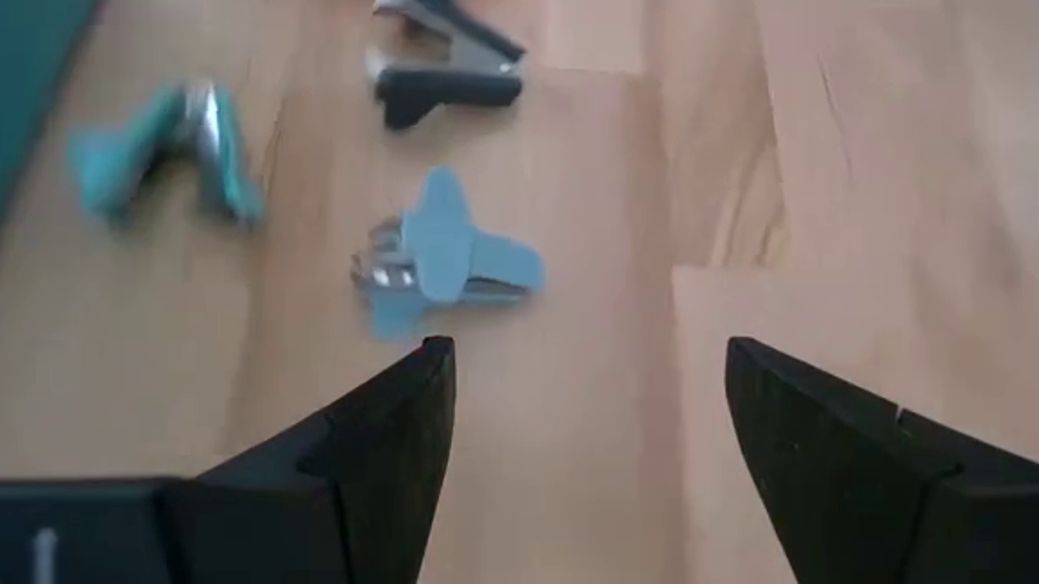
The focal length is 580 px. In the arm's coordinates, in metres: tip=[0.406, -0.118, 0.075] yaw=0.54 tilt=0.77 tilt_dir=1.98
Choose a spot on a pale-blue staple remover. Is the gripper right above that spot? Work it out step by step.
Pale-blue staple remover: at (436, 271)
Spot straight below the gripper: (547, 428)
Error right in the picture ≈ -0.033 m
Error up in the picture ≈ 0.032 m
Picture right, in the arm's axes = (cos(yaw), sin(yaw)) = (cos(0.54), sin(0.54)) = (0.858, 0.514)
Picture up, in the arm's axes = (-sin(yaw), cos(yaw)) = (-0.514, 0.858)
Move = error right × picture right + error up × picture up = -0.033 × (0.858, 0.514) + 0.032 × (-0.514, 0.858) = (-0.045, 0.010) m
Goal = tip + move = (0.406, -0.118) + (-0.045, 0.010) = (0.361, -0.108) m
Length of the move = √((-0.045)² + 0.010²) = 0.046 m
Lined up (within 0.02 m)? 0.046 ≥ 0.02, so no
